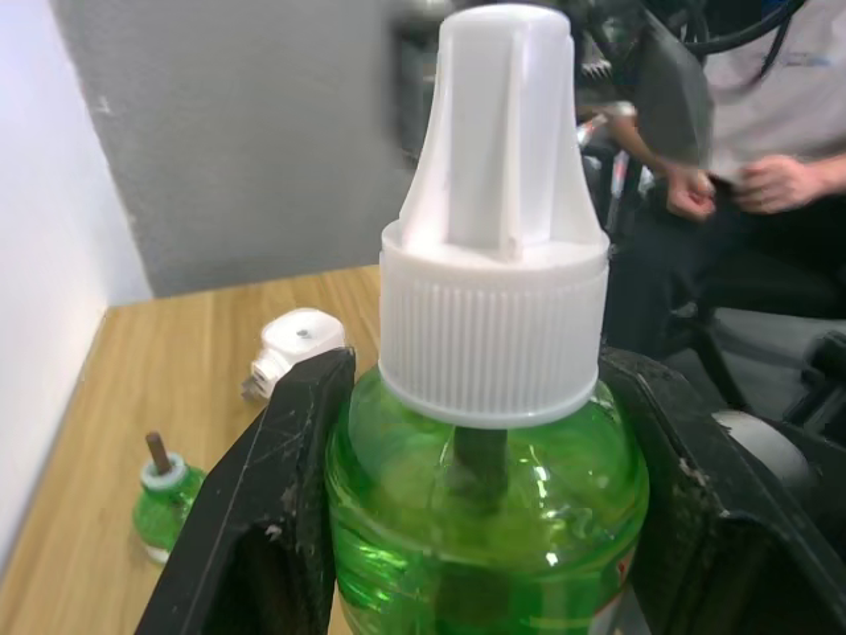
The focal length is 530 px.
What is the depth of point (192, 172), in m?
0.627
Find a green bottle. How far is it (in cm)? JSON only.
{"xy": [504, 393], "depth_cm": 5.9}
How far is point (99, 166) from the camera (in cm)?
56.1
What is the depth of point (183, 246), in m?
0.672
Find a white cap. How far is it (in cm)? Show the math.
Position in the image: (495, 250)
Edge pixels: (401, 215), (596, 218)
Size in the image = sqrt((596 - 401)**2 + (218 - 215)**2) = 195 px
Real size ~ 2.3 cm
Depth = focal length * real size / size in the image = 530 * 2.3 / 195 = 6.3 cm
